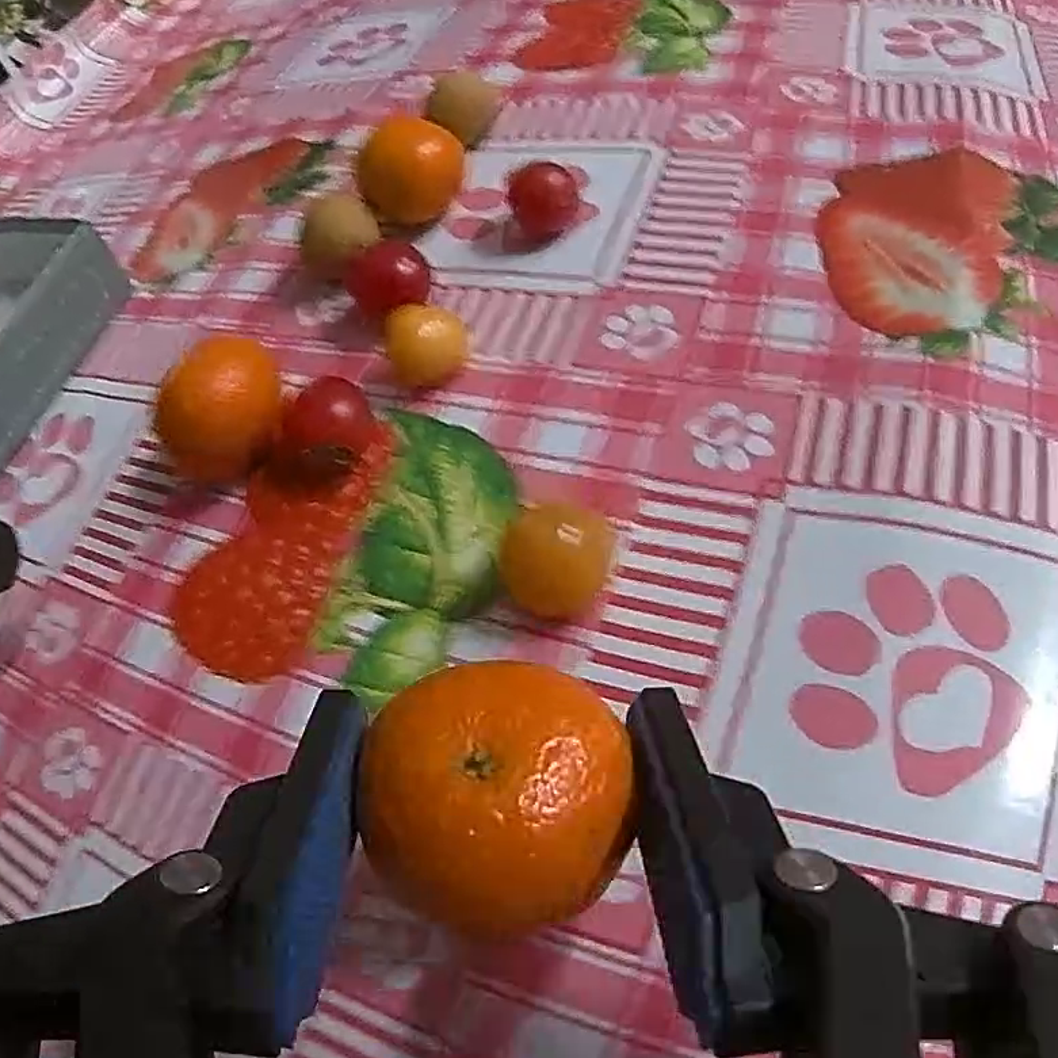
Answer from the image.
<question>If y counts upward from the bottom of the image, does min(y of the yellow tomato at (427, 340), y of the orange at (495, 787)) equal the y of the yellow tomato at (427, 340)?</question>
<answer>No.</answer>
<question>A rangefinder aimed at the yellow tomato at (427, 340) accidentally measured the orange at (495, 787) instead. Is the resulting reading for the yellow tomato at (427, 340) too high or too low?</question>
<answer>Too low.</answer>
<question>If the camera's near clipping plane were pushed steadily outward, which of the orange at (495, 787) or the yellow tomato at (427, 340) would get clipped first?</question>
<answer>The orange.</answer>
